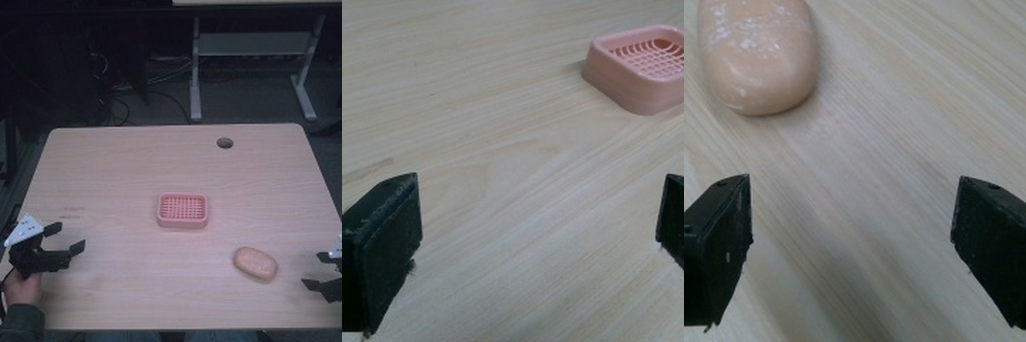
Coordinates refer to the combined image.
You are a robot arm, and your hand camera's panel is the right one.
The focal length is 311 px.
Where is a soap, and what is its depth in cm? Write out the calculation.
Location: (757, 53)
Edge pixels: (702, 58), (818, 58)
Size in pixels = 818 - 702 = 116 px
Real size ~ 5.6 cm
Distance from the camera = focal length * real size / size in pixels = 311 * 5.6 / 116 = 15.0 cm
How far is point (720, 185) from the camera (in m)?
0.09
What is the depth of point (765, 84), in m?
0.14
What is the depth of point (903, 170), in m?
0.15
